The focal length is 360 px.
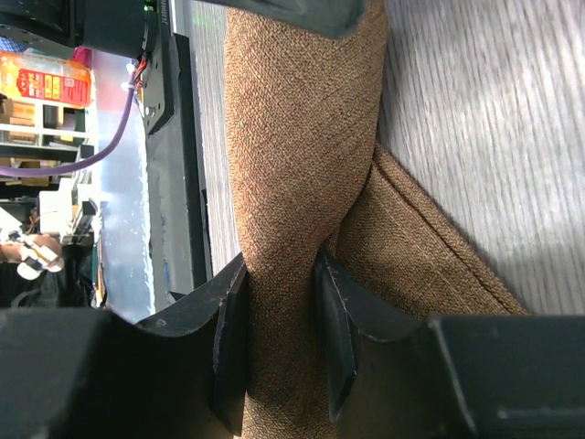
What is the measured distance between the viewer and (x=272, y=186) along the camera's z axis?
11.3cm

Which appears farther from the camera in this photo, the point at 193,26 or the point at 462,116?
the point at 193,26

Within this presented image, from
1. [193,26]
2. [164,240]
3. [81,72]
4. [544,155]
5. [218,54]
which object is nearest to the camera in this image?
[544,155]

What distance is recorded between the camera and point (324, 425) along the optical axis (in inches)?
5.03

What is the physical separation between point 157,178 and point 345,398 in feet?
1.056

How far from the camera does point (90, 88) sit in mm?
716

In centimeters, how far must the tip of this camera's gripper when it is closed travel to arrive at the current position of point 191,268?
16.1

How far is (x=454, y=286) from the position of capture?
4.13 inches

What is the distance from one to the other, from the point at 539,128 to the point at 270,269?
8.4 cm

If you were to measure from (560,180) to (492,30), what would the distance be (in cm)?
4.5

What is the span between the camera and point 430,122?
4.43 inches

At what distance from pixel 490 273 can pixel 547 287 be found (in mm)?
13

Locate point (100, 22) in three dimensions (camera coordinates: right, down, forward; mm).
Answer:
(-168, -170, 307)

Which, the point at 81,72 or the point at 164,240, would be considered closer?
the point at 164,240

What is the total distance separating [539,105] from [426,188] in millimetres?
37

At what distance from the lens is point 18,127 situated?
3079mm

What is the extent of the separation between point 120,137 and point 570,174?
39.7 cm

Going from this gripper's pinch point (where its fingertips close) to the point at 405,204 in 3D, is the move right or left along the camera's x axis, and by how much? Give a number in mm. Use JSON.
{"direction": "right", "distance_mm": 39}

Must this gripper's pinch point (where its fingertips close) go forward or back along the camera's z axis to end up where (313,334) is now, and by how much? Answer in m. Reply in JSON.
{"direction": "back", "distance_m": 0.022}

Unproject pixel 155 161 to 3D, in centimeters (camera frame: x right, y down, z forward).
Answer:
(-13.9, -5.8, 35.9)

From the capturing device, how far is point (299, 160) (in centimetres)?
11.2

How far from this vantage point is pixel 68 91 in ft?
2.284

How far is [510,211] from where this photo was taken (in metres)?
0.093

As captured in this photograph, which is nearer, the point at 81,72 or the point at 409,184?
the point at 409,184

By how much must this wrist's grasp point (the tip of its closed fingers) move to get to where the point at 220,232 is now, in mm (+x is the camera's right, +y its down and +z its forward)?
(-47, -9, 95)

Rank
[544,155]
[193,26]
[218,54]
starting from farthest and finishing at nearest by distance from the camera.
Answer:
1. [193,26]
2. [218,54]
3. [544,155]

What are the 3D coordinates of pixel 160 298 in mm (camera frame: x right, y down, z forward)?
(-133, 79, 355)
